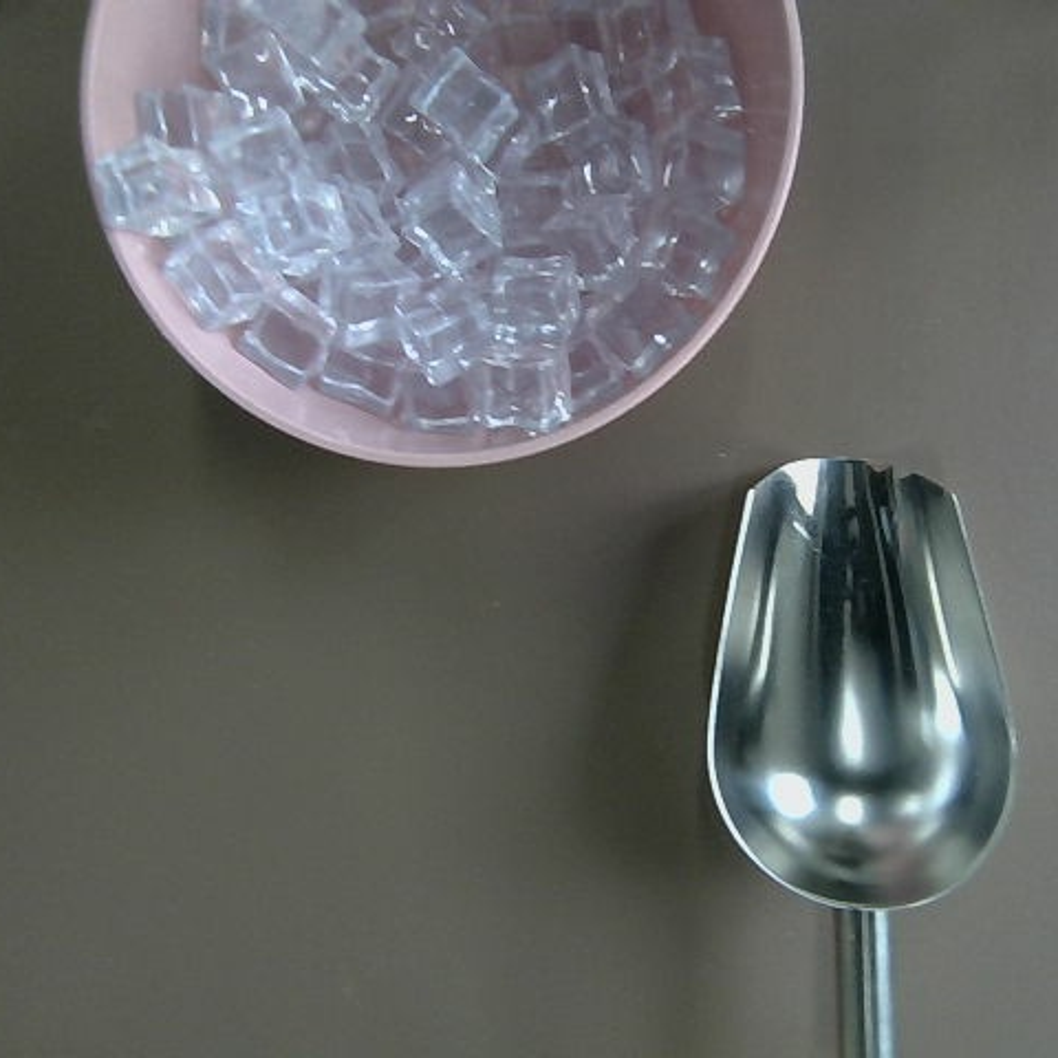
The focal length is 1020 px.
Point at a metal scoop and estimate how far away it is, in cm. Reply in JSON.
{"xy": [862, 748], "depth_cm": 34.8}
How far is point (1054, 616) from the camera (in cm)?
36.2
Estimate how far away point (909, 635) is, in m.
0.35
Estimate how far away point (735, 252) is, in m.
0.28
